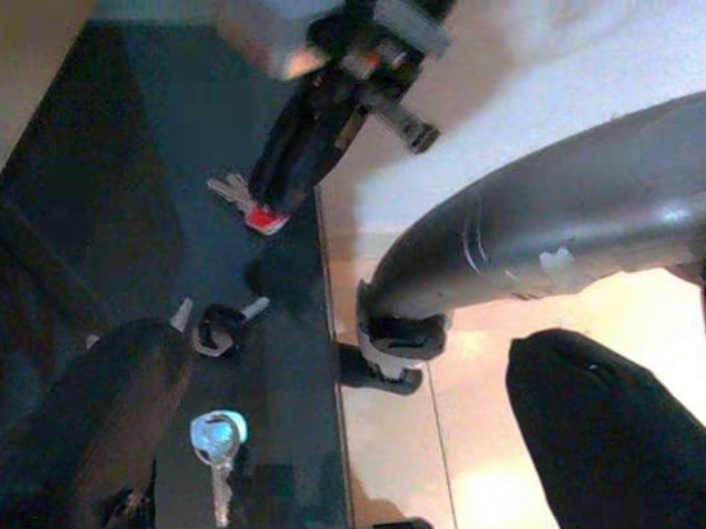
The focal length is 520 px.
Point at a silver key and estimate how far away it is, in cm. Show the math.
Position in the image: (218, 453)
Edge pixels: (219, 410), (219, 527)
Size in pixels = 527 - 410 = 117 px
Actual size: about 5.6 cm
Depth = focal length * actual size / size in pixels = 520 * 5.6 / 117 = 24.9 cm
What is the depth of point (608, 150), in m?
0.291
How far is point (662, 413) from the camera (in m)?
0.070
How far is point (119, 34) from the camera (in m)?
0.343
